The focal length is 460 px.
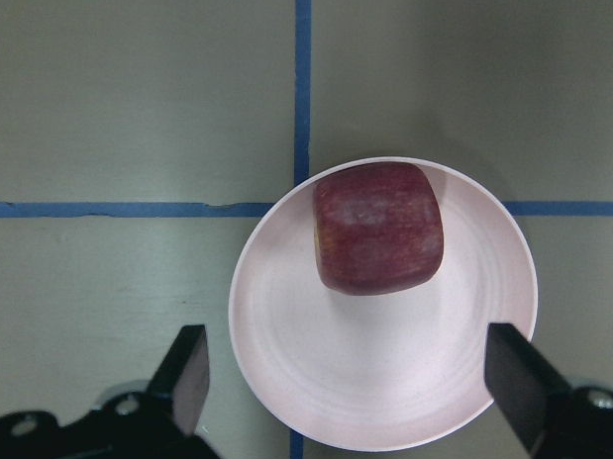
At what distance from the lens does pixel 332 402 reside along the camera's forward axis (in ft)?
1.061

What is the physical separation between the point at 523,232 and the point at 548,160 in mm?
50

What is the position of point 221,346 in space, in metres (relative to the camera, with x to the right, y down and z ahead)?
(-0.059, 0.082, 0.324)

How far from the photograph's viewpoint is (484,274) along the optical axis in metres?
0.311

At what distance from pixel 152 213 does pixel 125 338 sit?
0.091 m

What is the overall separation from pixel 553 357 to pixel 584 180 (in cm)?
12.9

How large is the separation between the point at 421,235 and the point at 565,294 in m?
0.163

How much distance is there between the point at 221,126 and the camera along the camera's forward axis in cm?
29.3

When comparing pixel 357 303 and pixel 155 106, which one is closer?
pixel 155 106

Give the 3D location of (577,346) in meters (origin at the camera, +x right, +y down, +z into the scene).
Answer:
(0.196, 0.085, 0.332)

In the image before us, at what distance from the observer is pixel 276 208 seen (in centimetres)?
27.4

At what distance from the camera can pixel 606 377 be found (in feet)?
1.108

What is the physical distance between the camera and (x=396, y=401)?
1.075 feet

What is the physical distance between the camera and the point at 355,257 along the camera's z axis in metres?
0.230

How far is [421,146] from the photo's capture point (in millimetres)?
299

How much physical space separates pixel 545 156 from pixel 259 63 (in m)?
0.194

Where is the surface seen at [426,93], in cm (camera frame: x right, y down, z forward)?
(7.6, -8.6, 29.2)

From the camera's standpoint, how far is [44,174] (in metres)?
0.296

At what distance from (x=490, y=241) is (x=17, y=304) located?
0.317 metres

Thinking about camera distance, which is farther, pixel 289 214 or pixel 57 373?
pixel 57 373

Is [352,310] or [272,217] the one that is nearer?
[272,217]
